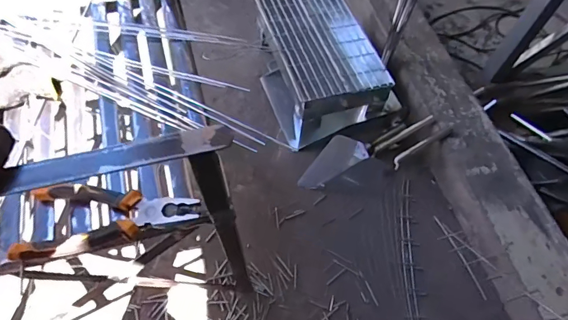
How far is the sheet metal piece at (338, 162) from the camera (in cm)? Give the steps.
Edge pixels: (297, 184), (364, 143)
True size parallel to the image plane ≈ 18.6 cm
Size in the image = √((364 - 297)² + (184 - 143)²) = 79 px
Focal length ≈ 410 px
Distance from the camera = focal length · true size / size in the image = 410 · 18.6 / 79 = 96.5 cm
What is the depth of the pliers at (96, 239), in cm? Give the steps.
Edge pixels: (7, 259), (202, 208)
True size parallel to the image plane ≈ 22.1 cm
Size in the image = √((202 - 7)² + (259 - 208)²) = 202 px
Distance from the camera = focal length · true size / size in the image = 410 · 22.1 / 202 = 44.9 cm
